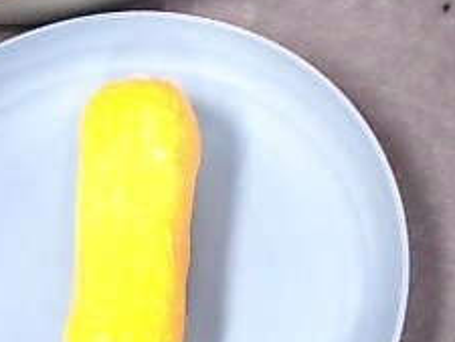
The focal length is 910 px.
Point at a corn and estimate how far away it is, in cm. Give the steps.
Position in the image: (142, 146)
Edge pixels: (76, 274), (185, 282)
Size in the image = √((185 - 76)² + (282 - 274)²) = 109 px
Physical size ≈ 3.4 cm
Distance from the camera = focal length · physical size / size in the image = 910 · 3.4 / 109 = 28.4 cm
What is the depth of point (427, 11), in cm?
32.8
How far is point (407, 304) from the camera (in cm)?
28.8
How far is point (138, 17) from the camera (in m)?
0.33
